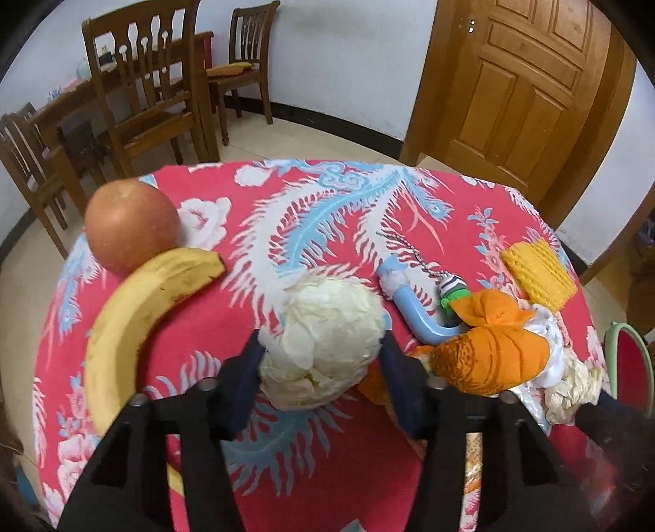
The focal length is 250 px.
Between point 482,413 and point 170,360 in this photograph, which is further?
point 170,360

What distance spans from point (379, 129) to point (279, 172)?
1275 millimetres

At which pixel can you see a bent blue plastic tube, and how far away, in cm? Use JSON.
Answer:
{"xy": [418, 315], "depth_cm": 14.0}

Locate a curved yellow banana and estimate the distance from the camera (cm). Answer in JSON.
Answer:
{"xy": [131, 315], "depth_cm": 10.6}

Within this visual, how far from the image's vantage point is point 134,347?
0.10m

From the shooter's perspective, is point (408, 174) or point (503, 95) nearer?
point (408, 174)

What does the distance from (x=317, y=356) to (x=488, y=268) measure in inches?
6.84

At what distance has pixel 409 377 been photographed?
8.2 centimetres

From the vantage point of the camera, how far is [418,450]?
0.10 meters

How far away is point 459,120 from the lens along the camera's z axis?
109.1 centimetres

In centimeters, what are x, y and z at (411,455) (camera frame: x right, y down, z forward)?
(4.7, 10.0, 10.5)

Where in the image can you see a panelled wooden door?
[528,90]

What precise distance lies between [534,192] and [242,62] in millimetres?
1959

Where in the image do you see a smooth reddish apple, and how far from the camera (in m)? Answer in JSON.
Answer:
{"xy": [131, 225], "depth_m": 0.118}

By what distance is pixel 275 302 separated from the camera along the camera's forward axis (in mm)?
153

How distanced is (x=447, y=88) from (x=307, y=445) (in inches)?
59.81

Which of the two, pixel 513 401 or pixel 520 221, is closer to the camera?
pixel 513 401

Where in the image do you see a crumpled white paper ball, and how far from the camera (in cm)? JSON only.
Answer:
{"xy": [328, 340], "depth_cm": 9.8}

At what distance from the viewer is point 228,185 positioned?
217 millimetres

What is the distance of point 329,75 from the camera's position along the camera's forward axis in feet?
3.69

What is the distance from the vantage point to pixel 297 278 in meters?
0.17

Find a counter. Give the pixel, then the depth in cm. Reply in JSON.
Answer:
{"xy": [328, 197], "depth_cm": 21.5}

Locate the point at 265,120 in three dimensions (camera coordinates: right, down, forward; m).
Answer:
(-0.436, -1.086, 1.536)
